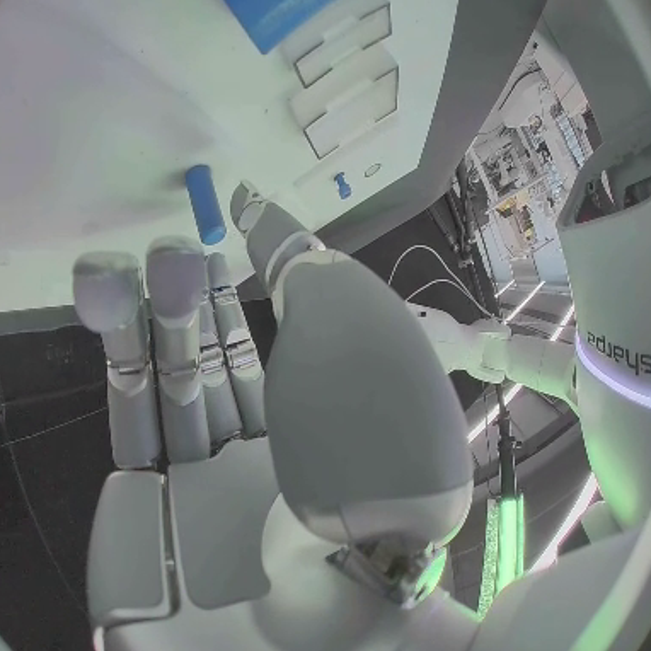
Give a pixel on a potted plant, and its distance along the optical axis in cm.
No potted plant in this image.

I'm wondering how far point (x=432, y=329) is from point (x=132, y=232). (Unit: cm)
44.8cm.

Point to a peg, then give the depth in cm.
(x=207, y=201), 10.8cm

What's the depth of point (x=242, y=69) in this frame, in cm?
7.8cm.

